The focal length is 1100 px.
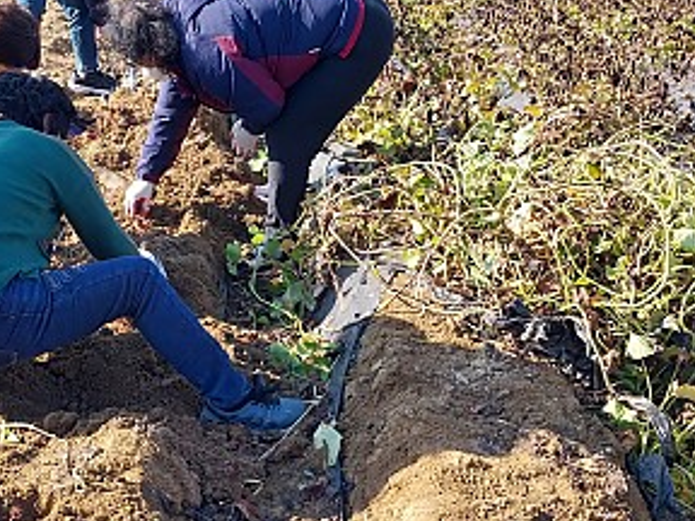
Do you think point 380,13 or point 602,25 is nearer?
point 380,13

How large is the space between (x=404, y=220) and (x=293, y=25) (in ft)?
2.64

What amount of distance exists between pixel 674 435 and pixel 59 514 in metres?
1.71

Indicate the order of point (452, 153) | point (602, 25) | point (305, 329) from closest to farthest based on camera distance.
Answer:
point (305, 329) → point (452, 153) → point (602, 25)

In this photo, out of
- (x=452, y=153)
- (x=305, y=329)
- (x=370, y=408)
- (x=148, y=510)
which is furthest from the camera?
(x=452, y=153)

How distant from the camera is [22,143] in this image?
2.90 m

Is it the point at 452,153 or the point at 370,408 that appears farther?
the point at 452,153

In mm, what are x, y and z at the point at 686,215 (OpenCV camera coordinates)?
(1032, -137, 3467)

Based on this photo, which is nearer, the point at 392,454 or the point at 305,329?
the point at 392,454

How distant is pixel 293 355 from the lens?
11.4 ft

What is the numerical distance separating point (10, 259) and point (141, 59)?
965mm

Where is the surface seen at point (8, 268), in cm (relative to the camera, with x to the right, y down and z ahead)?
(-90, 2, 285)

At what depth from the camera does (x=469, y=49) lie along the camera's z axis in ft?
19.7

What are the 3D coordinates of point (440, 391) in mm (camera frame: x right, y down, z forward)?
(257, 368, 3105)

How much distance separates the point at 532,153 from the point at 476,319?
2.93ft

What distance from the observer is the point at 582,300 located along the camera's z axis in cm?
332

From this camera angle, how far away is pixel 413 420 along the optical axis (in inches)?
117

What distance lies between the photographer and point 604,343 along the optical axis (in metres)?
3.35

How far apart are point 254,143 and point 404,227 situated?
2.18 ft

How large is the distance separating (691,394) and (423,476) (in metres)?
0.86

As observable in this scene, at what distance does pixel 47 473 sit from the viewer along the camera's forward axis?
8.86ft

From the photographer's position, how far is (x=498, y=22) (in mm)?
6406

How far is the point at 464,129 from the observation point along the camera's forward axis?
15.8 ft
